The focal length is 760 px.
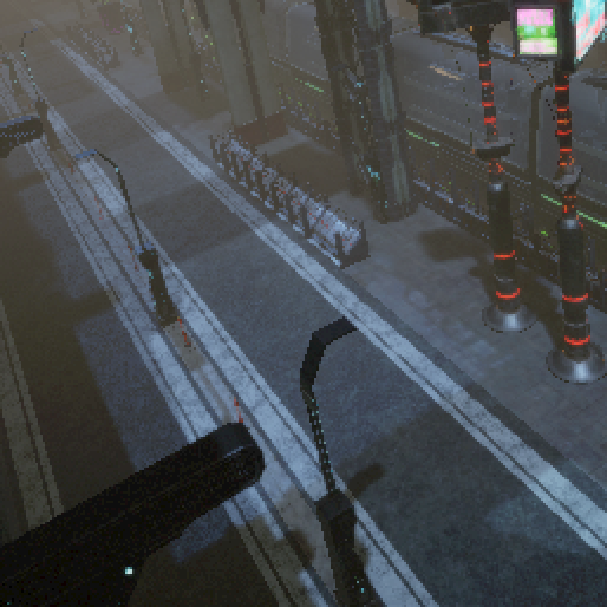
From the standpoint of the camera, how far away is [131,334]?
2299 cm

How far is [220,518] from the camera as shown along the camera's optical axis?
56.0 ft

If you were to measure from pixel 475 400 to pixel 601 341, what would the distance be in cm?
355

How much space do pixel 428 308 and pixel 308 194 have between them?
23.0 ft

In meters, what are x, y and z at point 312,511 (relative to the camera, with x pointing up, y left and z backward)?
(-3.93, -0.31, -16.66)

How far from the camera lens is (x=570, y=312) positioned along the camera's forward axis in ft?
55.8

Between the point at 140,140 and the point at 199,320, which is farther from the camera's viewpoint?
the point at 140,140

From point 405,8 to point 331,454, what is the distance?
112ft

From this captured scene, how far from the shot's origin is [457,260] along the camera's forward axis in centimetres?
2240

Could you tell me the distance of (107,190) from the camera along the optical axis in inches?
1241

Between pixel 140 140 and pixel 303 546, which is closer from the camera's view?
pixel 303 546

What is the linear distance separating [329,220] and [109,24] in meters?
36.8

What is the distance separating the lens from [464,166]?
24663 mm

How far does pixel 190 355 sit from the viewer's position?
2156 centimetres

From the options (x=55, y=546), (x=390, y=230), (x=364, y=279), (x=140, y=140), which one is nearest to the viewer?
(x=55, y=546)

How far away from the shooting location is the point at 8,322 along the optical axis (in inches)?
980

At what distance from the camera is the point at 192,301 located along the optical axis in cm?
2367

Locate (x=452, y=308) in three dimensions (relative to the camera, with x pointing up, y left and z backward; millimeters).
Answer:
(12, -4089, -20703)

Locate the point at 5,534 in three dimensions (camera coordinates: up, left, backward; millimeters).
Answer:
(-3576, 4835, -14496)

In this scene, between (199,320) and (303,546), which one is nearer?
(303,546)

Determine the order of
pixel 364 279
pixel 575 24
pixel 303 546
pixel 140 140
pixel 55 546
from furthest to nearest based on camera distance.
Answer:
pixel 140 140, pixel 364 279, pixel 303 546, pixel 575 24, pixel 55 546

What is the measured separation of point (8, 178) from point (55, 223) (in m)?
6.42

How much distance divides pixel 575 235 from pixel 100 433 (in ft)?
39.8
